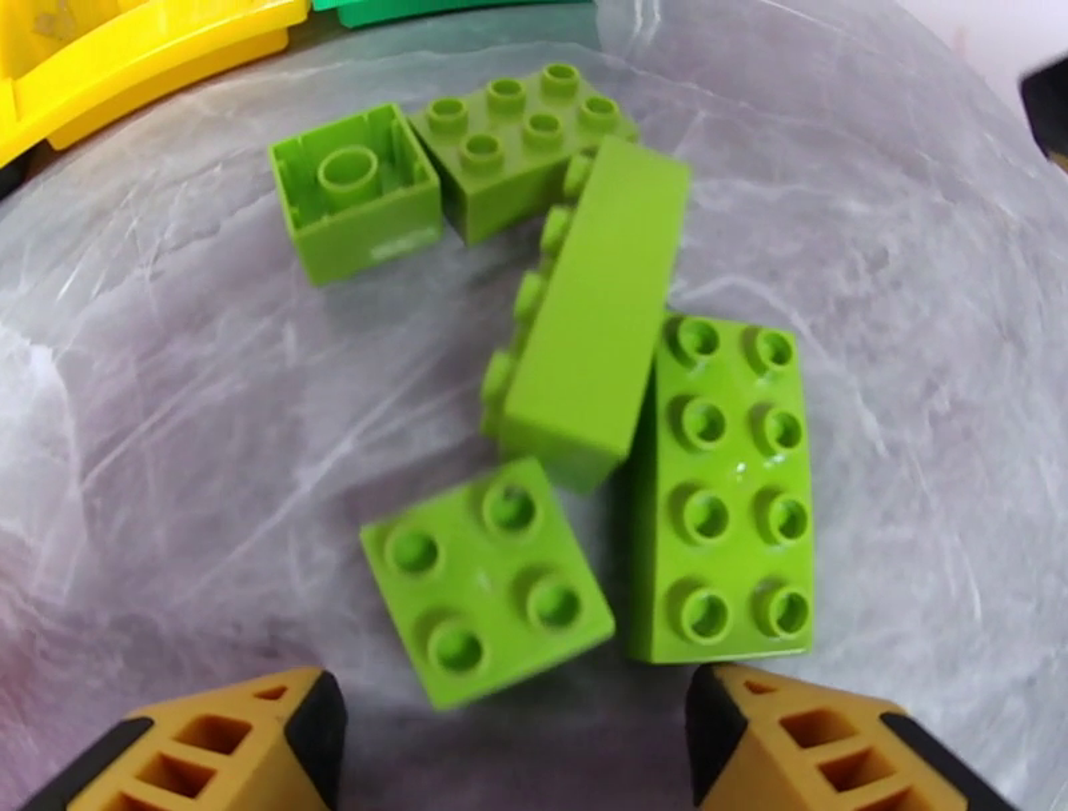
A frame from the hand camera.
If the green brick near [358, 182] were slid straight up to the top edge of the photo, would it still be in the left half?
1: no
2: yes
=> 2: yes
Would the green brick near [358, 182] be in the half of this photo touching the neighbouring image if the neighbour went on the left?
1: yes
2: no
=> 1: yes
